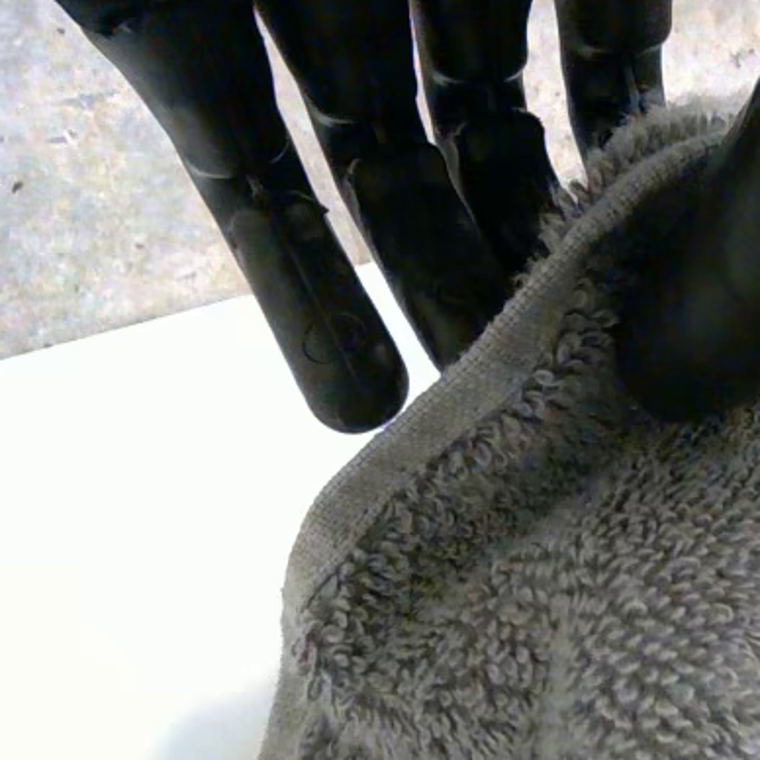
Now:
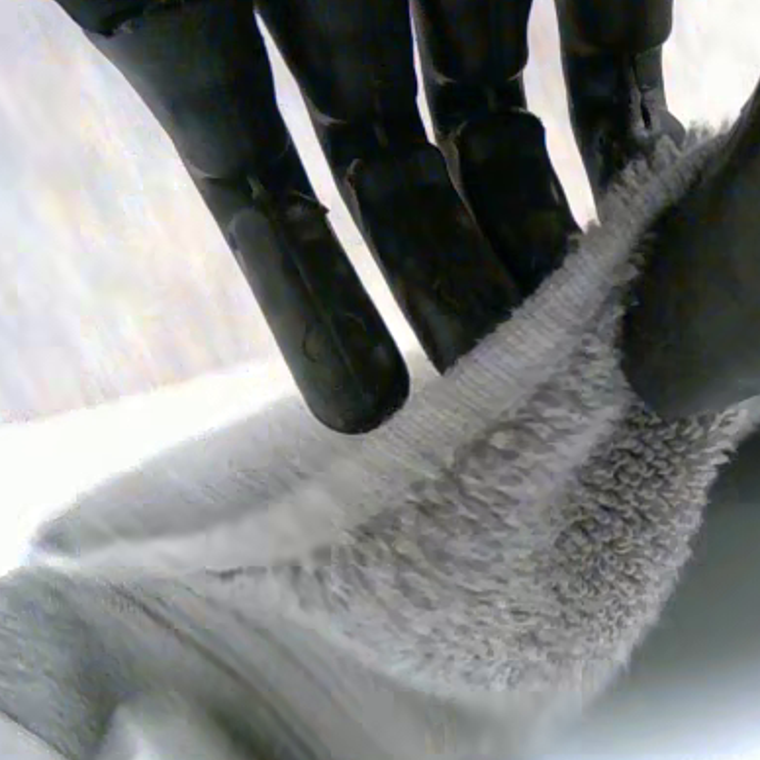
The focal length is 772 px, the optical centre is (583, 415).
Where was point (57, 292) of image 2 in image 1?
out of view
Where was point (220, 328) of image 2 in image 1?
[7, 291]
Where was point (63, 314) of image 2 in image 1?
out of view
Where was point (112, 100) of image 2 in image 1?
out of view
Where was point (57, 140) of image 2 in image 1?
out of view
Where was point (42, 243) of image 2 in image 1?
out of view
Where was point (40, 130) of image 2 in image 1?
out of view
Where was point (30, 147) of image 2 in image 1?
out of view
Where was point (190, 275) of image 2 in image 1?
out of view
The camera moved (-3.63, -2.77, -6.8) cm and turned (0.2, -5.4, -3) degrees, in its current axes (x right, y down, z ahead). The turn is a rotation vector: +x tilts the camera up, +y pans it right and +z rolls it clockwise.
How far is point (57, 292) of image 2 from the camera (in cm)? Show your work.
In image 1: out of view, so can't triangulate
Estimated depth ≈ 52.4 cm
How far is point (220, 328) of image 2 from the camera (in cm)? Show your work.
In image 1: (7, 291)
Lens distortion: too large to triangulate
Estimated depth ≈ 57.9 cm
